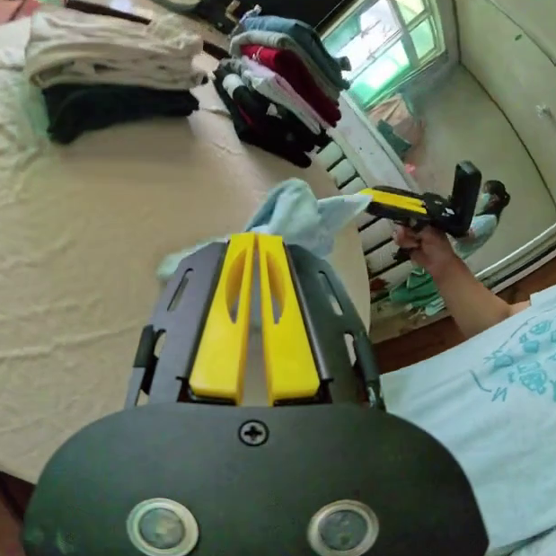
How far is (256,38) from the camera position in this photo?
0.485 metres

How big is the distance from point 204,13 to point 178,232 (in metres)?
1.357

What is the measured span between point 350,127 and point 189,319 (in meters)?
1.450

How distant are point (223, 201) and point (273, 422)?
1.526 ft

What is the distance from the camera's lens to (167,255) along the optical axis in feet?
1.129

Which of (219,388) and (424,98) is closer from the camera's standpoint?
(219,388)

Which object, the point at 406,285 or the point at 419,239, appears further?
the point at 406,285

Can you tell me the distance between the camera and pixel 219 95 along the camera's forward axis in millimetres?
637

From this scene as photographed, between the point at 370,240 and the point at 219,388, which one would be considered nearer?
the point at 219,388

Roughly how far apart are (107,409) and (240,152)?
600 millimetres

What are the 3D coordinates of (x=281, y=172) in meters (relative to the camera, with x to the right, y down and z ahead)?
(0.014, -0.302, 0.688)

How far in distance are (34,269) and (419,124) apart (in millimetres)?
4008

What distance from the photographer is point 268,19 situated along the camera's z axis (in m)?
0.469

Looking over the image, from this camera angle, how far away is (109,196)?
0.305 meters

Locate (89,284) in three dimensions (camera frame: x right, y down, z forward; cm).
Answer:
(-22.7, 1.5, 25.4)

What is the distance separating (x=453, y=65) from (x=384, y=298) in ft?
11.788

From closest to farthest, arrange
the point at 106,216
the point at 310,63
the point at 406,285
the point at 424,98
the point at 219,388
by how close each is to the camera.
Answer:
the point at 219,388 → the point at 106,216 → the point at 310,63 → the point at 406,285 → the point at 424,98

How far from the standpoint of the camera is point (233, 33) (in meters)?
0.849

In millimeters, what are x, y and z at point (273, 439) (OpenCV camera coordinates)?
(0, 36, 51)

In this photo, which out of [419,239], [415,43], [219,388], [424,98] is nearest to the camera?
[219,388]

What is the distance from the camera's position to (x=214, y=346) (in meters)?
0.074

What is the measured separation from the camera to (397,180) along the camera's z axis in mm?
1157

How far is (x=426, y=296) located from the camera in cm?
116.5
